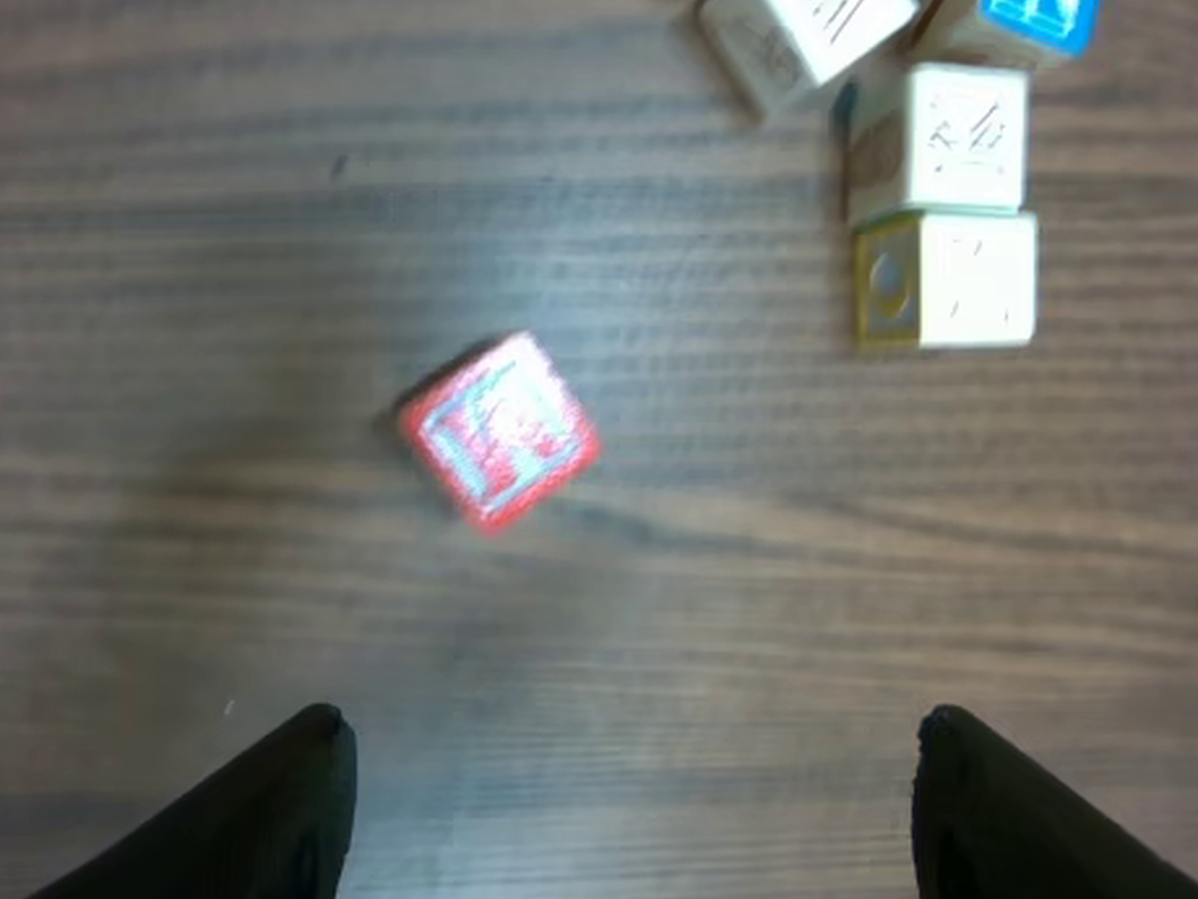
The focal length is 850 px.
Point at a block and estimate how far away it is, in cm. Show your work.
Pixel: (496, 426)
Opposite edges: (455, 369), (548, 494)
Span in pixels = sqrt((548 - 455)^2 + (494 - 369)^2) = 156 px
Real span ≈ 3.1 cm
Depth = focal length * real span / span in pixels = 850 * 3.1 / 156 = 16.9 cm
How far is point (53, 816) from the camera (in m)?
0.179
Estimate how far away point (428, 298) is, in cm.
19.0
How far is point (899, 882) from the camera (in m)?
0.236
